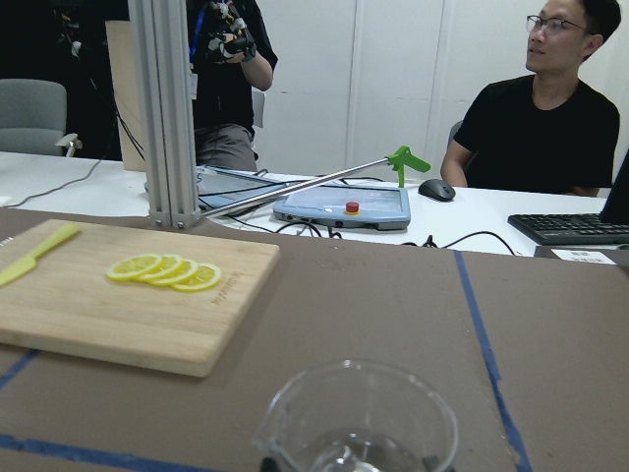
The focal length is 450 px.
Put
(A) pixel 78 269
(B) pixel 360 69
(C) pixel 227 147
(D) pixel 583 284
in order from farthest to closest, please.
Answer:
1. (B) pixel 360 69
2. (C) pixel 227 147
3. (D) pixel 583 284
4. (A) pixel 78 269

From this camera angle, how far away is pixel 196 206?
2.125 ft

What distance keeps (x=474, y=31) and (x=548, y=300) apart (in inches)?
81.66

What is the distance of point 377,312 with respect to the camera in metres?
0.478

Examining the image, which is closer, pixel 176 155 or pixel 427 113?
pixel 176 155

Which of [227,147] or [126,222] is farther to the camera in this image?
[227,147]

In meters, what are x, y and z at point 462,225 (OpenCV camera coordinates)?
(0.324, -0.019, 1.004)

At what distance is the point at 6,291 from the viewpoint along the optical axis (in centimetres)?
45.3

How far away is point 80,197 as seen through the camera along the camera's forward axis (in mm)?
1093

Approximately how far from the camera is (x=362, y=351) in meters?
0.415

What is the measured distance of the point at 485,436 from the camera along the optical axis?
1.083 ft

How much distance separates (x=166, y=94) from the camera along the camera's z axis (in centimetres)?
57.9

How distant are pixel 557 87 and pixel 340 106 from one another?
1245 millimetres

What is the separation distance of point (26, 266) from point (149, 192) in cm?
18.9

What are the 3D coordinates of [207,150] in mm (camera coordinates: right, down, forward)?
(-364, -282, 1535)

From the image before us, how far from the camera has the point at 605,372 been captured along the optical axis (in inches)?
15.79

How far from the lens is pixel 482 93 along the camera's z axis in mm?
1557

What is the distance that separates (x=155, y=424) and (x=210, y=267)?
0.206m

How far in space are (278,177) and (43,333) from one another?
91.9cm

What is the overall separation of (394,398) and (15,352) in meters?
0.327

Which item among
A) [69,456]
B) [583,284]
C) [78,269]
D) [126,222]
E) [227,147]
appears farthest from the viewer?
[227,147]

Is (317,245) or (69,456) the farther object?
(317,245)

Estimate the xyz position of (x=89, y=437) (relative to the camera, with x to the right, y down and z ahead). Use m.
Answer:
(-0.157, 0.141, 0.315)
